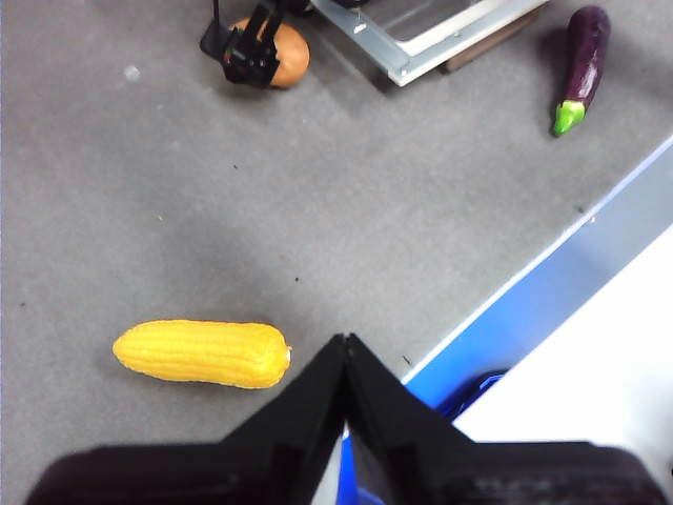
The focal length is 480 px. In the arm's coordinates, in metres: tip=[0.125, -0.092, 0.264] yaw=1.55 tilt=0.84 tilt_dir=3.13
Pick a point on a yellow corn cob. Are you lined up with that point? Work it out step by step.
Yellow corn cob: pixel (202, 355)
Spot straight below the gripper: (353, 456)
Gap right in the picture ≈ -0.108 m
Gap up in the picture ≈ 0.066 m
Picture right, in the arm's axes = (cos(yaw), sin(yaw)) = (cos(1.55), sin(1.55)) = (0.021, 1.000)
Picture up, in the arm's axes = (-sin(yaw), cos(yaw)) = (-1.000, 0.021)
Move = gap right × picture right + gap up × picture up = -0.108 × (0.021, 1.000) + 0.066 × (-1.000, 0.021) = (-0.068, -0.107) m
Target = tip + move = (0.125, -0.092) + (-0.068, -0.107) = (0.057, -0.199) m
Distance to move = √((-0.068)² + (-0.107)²) = 0.127 m
Lined up (within 0.02 m)? 0.127 ≥ 0.02, so no
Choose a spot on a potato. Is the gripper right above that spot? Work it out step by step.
Potato: pixel (282, 54)
Spot straight below the gripper: (353, 456)
Gap right in the picture ≈ -0.062 m
Gap up in the picture ≈ 0.360 m
Picture right, in the arm's axes = (cos(yaw), sin(yaw)) = (cos(1.55), sin(1.55)) = (0.021, 1.000)
Picture up, in the arm's axes = (-sin(yaw), cos(yaw)) = (-1.000, 0.021)
Move = gap right × picture right + gap up × picture up = -0.062 × (0.021, 1.000) + 0.360 × (-1.000, 0.021) = (-0.361, -0.054) m
Target = tip + move = (0.125, -0.092) + (-0.361, -0.054) = (-0.236, -0.146) m
Distance to move = √((-0.361)² + (-0.054)²) = 0.365 m
Lined up (within 0.02 m)? 0.365 ≥ 0.02, so no
